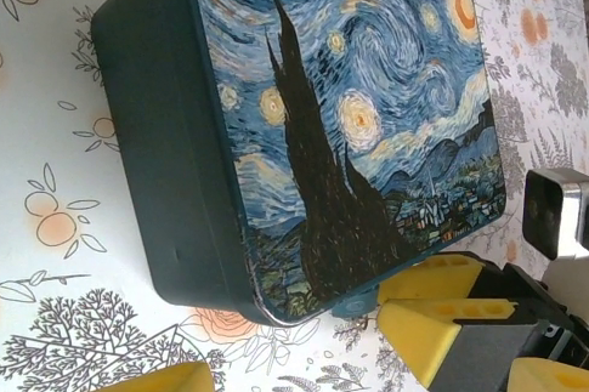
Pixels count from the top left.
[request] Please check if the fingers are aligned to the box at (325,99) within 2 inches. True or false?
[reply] true
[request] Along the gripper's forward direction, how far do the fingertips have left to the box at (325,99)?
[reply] The forward offset of the box at (325,99) from the gripper's fingertips along the tool axis is 3.7 inches.
